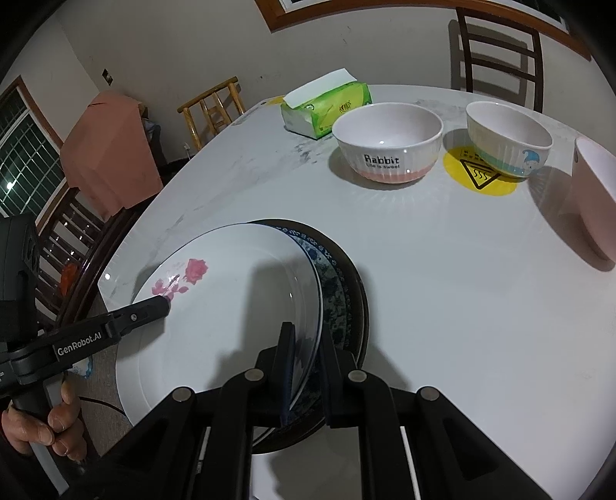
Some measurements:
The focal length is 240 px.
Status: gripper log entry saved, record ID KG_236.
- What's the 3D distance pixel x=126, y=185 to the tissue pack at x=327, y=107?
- A string stretched from pixel x=126, y=185 to the tissue pack at x=327, y=107 would measure 2010 millimetres.
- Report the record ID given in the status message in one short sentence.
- The record ID is KG_236.
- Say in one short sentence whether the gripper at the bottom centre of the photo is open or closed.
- The gripper at the bottom centre looks slightly open, with a narrow gap between its jaws.
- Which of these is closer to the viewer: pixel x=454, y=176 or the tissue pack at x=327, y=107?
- Comparing pixel x=454, y=176 and the tissue pack at x=327, y=107, the smaller distance from the camera belongs to pixel x=454, y=176.
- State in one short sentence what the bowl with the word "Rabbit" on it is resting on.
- The bowl with the word "Rabbit" is on the white table.
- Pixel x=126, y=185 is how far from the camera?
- The depth at pixel x=126, y=185 is 1506 millimetres.
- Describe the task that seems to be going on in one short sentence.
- Grippers are being used to handle a white plate with a pink flower design on a table.
